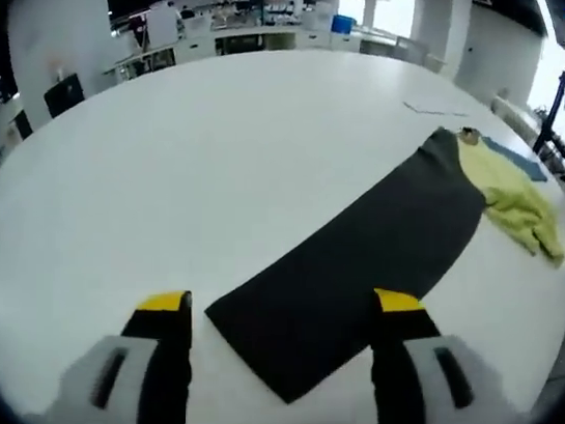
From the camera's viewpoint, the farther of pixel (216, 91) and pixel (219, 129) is pixel (216, 91).
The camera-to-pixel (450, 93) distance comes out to 56.7 cm.
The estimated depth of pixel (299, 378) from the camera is 11.2 cm.
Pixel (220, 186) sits 22.1 cm from the camera.
